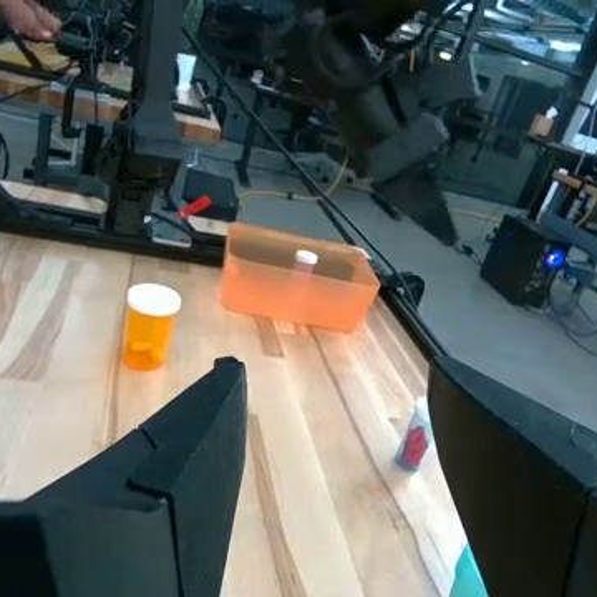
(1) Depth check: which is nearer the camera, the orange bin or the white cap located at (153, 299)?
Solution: The white cap
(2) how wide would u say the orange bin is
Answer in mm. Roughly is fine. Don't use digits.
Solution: One hundred seventy-four millimetres
